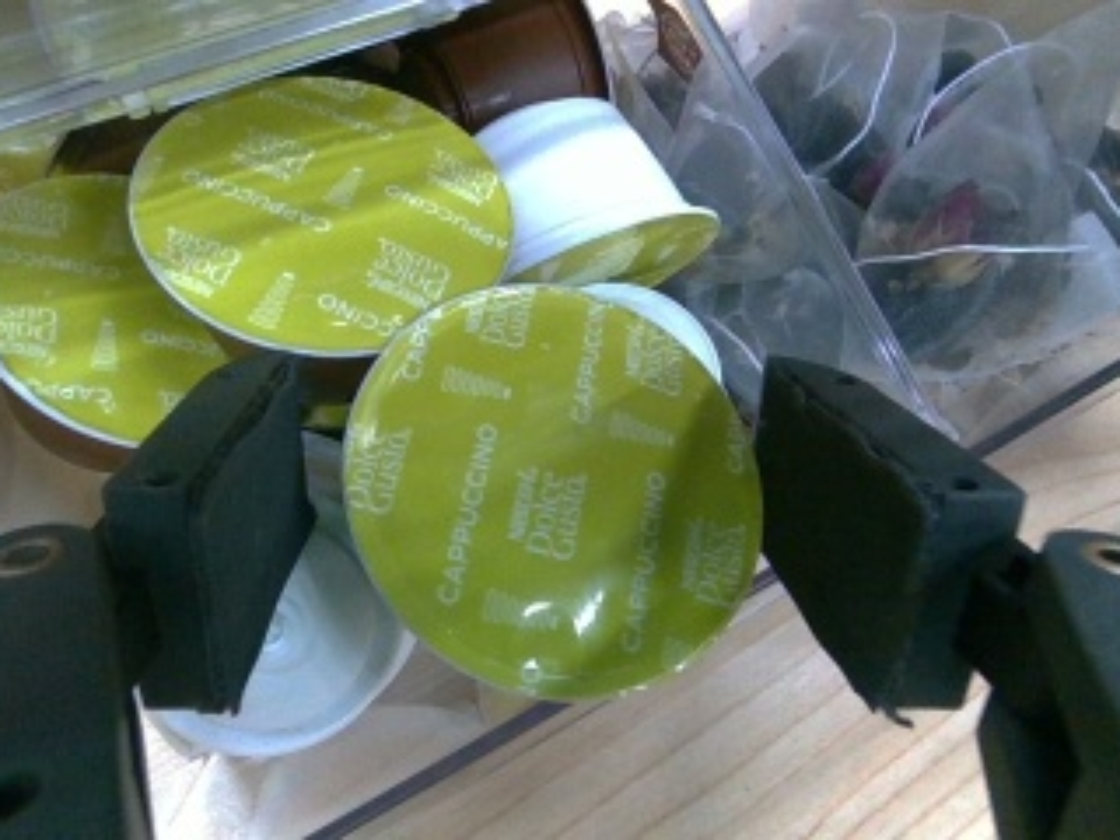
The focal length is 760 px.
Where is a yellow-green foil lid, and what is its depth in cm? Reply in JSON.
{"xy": [554, 498], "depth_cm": 8.0}
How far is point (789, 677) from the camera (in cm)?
17.0
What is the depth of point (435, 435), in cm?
8.1
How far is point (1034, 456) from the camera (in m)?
0.202
